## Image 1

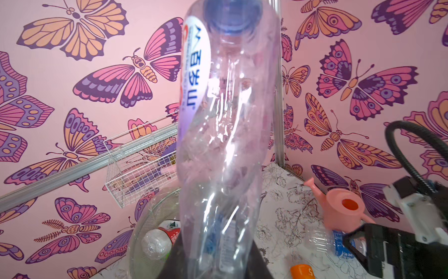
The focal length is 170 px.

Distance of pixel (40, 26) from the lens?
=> approximately 0.363 m
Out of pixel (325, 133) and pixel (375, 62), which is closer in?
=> pixel (375, 62)
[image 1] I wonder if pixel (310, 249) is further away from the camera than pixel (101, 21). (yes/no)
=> yes
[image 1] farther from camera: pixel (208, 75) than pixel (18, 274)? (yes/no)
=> no
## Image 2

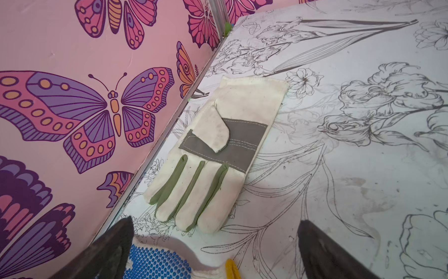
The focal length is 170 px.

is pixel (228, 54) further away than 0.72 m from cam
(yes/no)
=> no
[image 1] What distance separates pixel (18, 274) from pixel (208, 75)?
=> approximately 0.881 m
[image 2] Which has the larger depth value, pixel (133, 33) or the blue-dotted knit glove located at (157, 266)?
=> pixel (133, 33)
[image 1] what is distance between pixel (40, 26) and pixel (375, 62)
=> approximately 0.824 m
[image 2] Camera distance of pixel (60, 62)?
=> approximately 0.222 m
